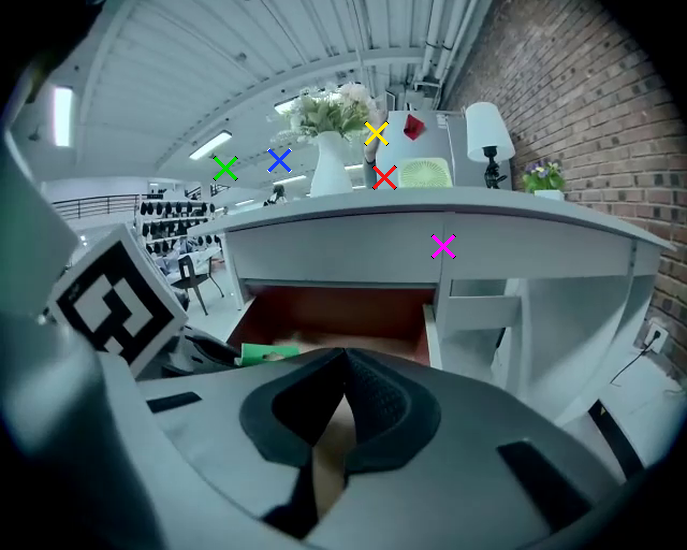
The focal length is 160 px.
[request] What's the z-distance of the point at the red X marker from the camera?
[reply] 98.6 centimetres
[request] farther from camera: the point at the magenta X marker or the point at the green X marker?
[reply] The point at the green X marker
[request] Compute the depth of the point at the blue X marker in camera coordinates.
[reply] 395.8 centimetres
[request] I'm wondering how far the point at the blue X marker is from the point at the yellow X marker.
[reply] 430.0 centimetres
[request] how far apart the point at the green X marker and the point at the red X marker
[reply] 534.8 centimetres
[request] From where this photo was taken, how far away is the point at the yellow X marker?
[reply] 89.0 centimetres
